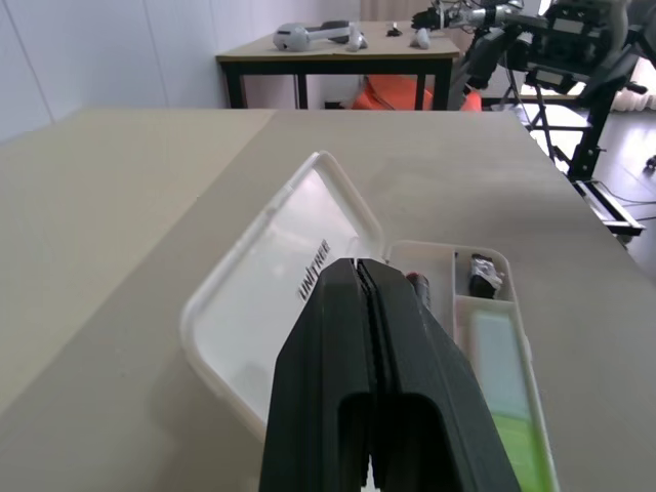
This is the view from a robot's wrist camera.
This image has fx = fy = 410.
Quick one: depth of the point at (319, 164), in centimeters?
The point at (319, 164) sits about 23.7 cm away.
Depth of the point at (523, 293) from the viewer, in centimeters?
25.2 cm or so.
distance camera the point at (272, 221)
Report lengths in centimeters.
It's roughly 18.1 cm from the lens.
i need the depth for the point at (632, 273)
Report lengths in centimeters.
I'd say 26.9 cm.
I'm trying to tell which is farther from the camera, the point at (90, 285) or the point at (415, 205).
I'd go with the point at (415, 205).
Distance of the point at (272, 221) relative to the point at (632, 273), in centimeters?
My estimate is 24.8 cm.
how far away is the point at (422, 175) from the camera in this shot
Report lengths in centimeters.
The depth is 42.2 cm.
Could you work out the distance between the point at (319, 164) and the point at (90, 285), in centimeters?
The distance is about 18.8 cm.
